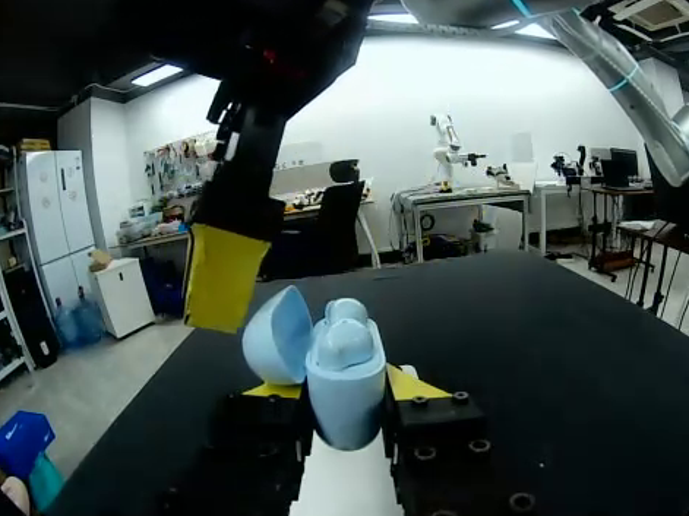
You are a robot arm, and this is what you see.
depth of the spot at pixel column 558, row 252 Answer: 275.3 centimetres
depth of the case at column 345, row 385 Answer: 7.8 centimetres
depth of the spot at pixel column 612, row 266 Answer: 201.6 centimetres
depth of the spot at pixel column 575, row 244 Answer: 282.2 centimetres
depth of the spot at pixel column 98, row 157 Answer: 252.7 centimetres
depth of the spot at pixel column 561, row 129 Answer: 260.7 centimetres
